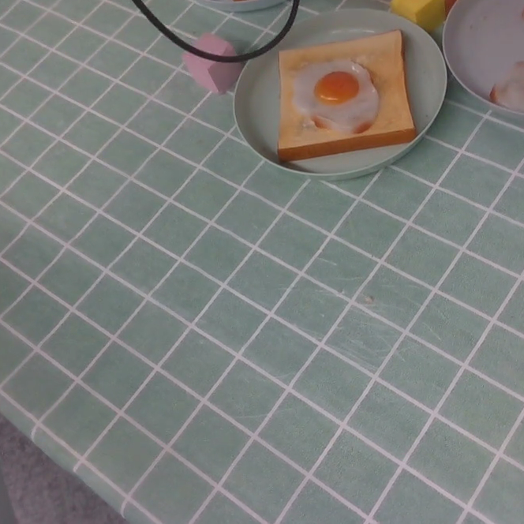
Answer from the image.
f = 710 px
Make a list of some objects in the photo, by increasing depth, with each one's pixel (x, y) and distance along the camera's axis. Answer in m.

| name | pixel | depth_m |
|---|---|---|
| bread slice | [299, 138] | 0.594 |
| fried egg | [339, 95] | 0.597 |
| gray plate | [256, 107] | 0.638 |
| pink cube | [217, 77] | 0.649 |

